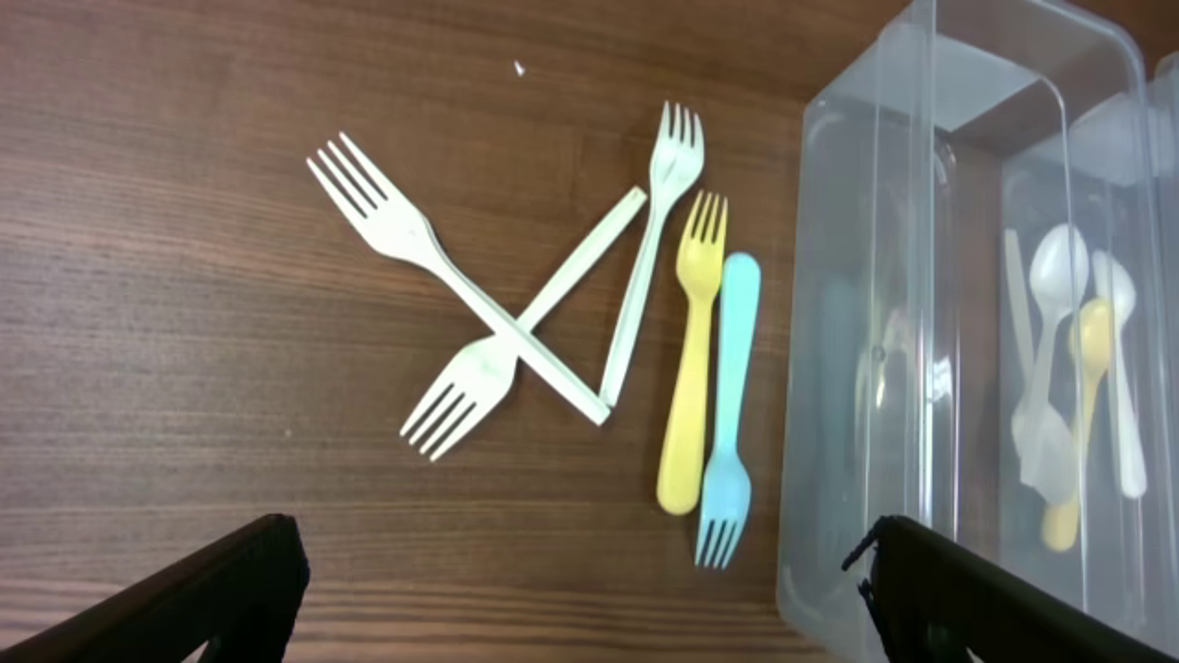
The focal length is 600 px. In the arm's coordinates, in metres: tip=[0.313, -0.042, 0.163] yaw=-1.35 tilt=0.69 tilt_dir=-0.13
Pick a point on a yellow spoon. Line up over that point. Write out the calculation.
Yellow spoon: at (1095, 321)
Going straight down, the gripper lands at: (476, 481)
Error right in the picture ≈ 0.355 m
Error up in the picture ≈ 0.089 m
Picture right, in the arm's axes = (cos(yaw), sin(yaw)) = (cos(-1.35), sin(-1.35)) = (0.219, -0.976)
Picture up, in the arm's axes = (-sin(yaw), cos(yaw)) = (0.976, 0.219)
Move = error right × picture right + error up × picture up = 0.355 × (0.219, -0.976) + 0.089 × (0.976, 0.219) = (0.165, -0.327) m
Target = tip + move = (0.313, -0.042) + (0.165, -0.327) = (0.478, -0.369) m
Length of the move = √(0.165² + (-0.327)²) = 0.366 m
Lined up before moving (within 0.02 m)? 0.366 ≥ 0.02, so no
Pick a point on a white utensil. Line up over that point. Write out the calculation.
White utensil: at (1111, 277)
Going straight down, the gripper lands at: (476, 481)
Error right in the picture ≈ 0.334 m
Error up in the picture ≈ 0.108 m
Picture right, in the arm's axes = (cos(yaw), sin(yaw)) = (cos(-1.35), sin(-1.35)) = (0.219, -0.976)
Picture up, in the arm's axes = (-sin(yaw), cos(yaw)) = (0.976, 0.219)
Move = error right × picture right + error up × picture up = 0.334 × (0.219, -0.976) + 0.108 × (0.976, 0.219) = (0.179, -0.302) m
Target = tip + move = (0.313, -0.042) + (0.179, -0.302) = (0.492, -0.344) m
Length of the move = √(0.179² + (-0.302)²) = 0.351 m
Lined up before moving (within 0.02 m)? 0.351 ≥ 0.02, so no
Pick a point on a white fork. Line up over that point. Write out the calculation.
White fork: at (382, 214)
Going straight down, the gripper lands at: (476, 481)
Error right in the picture ≈ -0.048 m
Error up in the picture ≈ 0.116 m
Picture right, in the arm's axes = (cos(yaw), sin(yaw)) = (cos(-1.35), sin(-1.35)) = (0.219, -0.976)
Picture up, in the arm's axes = (-sin(yaw), cos(yaw)) = (0.976, 0.219)
Move = error right × picture right + error up × picture up = -0.048 × (0.219, -0.976) + 0.116 × (0.976, 0.219) = (0.103, 0.072) m
Target = tip + move = (0.313, -0.042) + (0.103, 0.072) = (0.416, 0.030) m
Length of the move = √(0.103² + 0.072²) = 0.126 m
Lined up before moving (within 0.02 m)? 0.126 ≥ 0.02, so no
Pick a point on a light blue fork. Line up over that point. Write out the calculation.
Light blue fork: at (726, 496)
Going straight down, the gripper lands at: (476, 481)
Error right in the picture ≈ 0.117 m
Error up in the picture ≈ -0.008 m
Picture right, in the arm's axes = (cos(yaw), sin(yaw)) = (cos(-1.35), sin(-1.35)) = (0.219, -0.976)
Picture up, in the arm's axes = (-sin(yaw), cos(yaw)) = (0.976, 0.219)
Move = error right × picture right + error up × picture up = 0.117 × (0.219, -0.976) + (-0.008) × (0.976, 0.219) = (0.018, -0.116) m
Target = tip + move = (0.313, -0.042) + (0.018, -0.116) = (0.331, -0.158) m
Length of the move = √(0.018² + (-0.116)²) = 0.117 m
Lined up before moving (within 0.02 m)? 0.117 ≥ 0.02, so no
